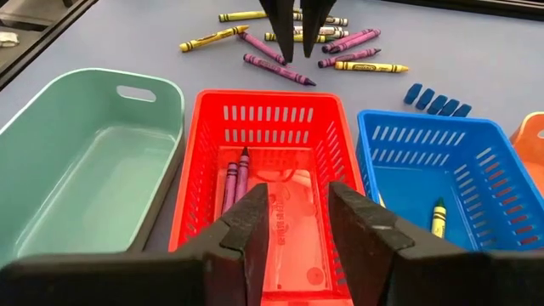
Q1. whats the distance to the yellow crayon at (439, 216) from the gripper fingers
No need to be exact.
A1. Around 17 cm.

Q2. fingertips to the teal tray at (51, 127), full move in tool frame pls
No need to be exact.
A2. 18 cm left; 0 cm up; 10 cm forward.

Q3. What advance is still needed to bring the fingertips level with the blue tray at (476, 161)? No need to be exact.
A3. Around 11 cm.

Q4. gripper to the red tray at (271, 170): go left or go right?
A4. Left.

